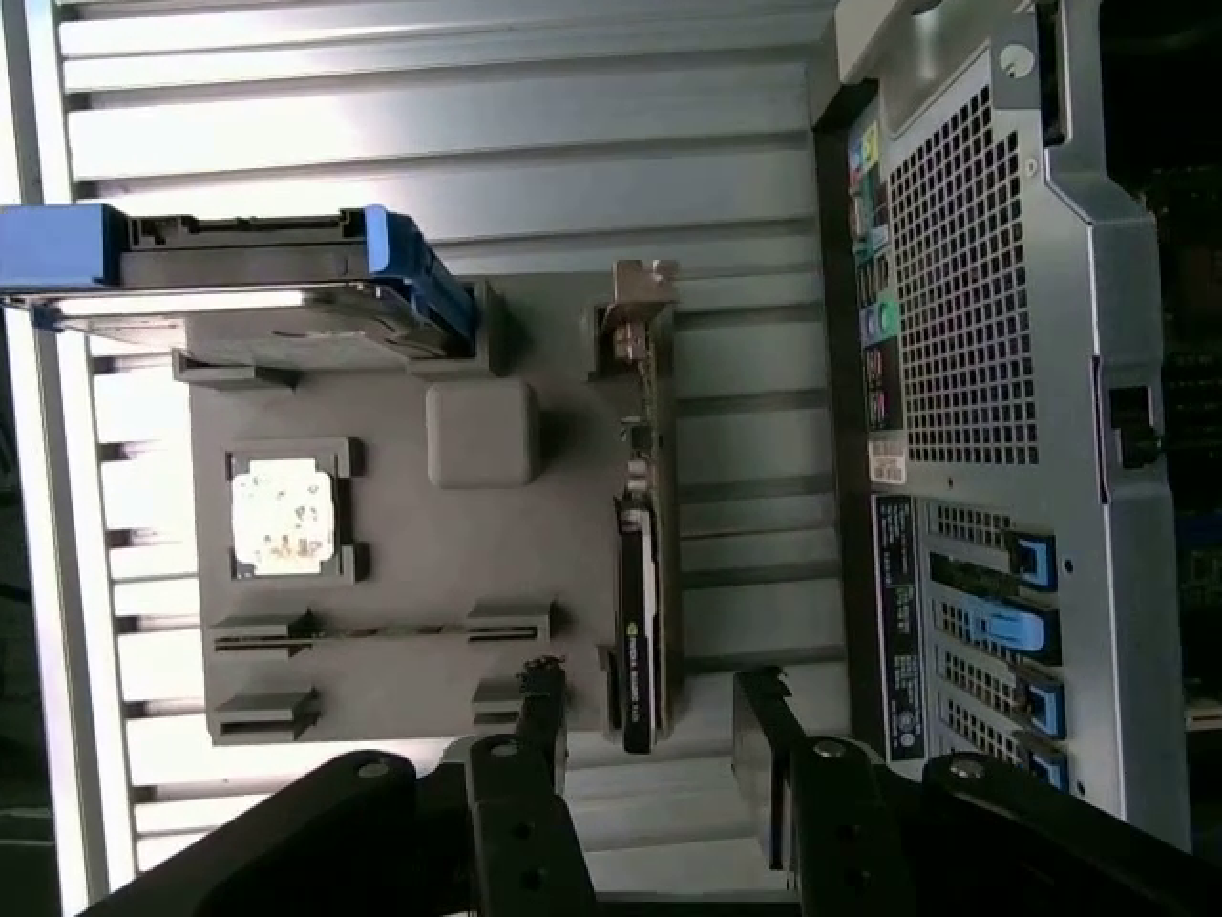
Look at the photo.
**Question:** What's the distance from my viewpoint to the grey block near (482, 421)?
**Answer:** 19.9 cm

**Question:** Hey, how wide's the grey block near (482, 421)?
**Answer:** 2.9 cm

